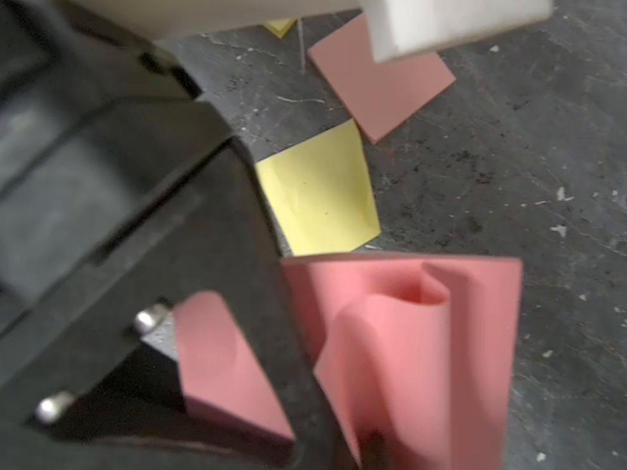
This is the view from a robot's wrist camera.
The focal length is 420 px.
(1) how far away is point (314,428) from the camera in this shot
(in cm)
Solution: Somewhere near 9.3 cm.
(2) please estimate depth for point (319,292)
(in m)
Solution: It's about 0.090 m away.
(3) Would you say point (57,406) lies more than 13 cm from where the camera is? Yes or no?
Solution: no
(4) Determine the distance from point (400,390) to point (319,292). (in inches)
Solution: Around 1.0 in, point to point.
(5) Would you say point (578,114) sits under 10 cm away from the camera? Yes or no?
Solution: no
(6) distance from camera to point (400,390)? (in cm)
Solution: 9.0 cm or so.
